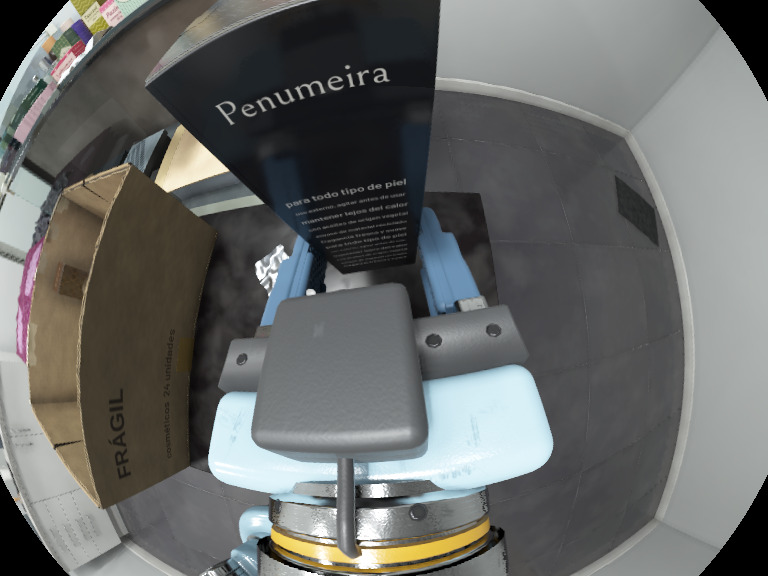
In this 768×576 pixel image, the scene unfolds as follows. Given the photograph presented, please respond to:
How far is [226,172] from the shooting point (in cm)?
39.1

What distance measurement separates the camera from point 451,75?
1161 mm

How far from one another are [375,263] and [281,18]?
16.4 cm

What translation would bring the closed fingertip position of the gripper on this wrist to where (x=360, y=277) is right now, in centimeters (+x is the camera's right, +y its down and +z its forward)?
(-1.9, 1.9, 15.2)

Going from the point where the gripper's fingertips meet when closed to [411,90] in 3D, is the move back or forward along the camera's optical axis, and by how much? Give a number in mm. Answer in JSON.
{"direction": "back", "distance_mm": 110}

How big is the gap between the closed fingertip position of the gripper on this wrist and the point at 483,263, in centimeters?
20.7

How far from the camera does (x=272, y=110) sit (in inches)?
1.74

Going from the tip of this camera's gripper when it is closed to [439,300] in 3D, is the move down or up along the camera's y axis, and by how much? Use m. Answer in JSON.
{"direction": "down", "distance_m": 0.037}

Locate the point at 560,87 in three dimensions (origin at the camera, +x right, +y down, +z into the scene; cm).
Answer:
(119.6, -135.8, 106.7)

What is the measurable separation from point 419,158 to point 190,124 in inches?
2.55

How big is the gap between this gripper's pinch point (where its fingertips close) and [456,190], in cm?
109.5

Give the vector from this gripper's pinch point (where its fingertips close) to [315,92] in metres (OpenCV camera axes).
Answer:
(-0.005, -0.009, -0.112)

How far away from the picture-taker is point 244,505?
2.593 ft

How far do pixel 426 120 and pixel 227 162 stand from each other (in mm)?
55

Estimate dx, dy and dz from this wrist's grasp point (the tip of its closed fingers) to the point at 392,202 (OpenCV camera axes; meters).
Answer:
(0.013, -0.002, -0.056)

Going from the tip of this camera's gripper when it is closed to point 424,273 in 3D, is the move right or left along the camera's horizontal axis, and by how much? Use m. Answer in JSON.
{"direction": "right", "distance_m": 0.031}

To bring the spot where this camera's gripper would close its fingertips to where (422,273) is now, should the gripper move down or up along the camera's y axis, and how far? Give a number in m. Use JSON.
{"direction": "down", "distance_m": 0.024}

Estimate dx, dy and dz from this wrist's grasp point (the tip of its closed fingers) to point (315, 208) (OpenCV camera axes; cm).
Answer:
(-1.7, 0.1, -6.1)

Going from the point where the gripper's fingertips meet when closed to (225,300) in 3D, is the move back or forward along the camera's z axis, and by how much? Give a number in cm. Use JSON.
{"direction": "forward", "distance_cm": 14.6}

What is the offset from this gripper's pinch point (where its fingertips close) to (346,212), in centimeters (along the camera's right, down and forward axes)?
(-0.6, 0.1, -5.3)
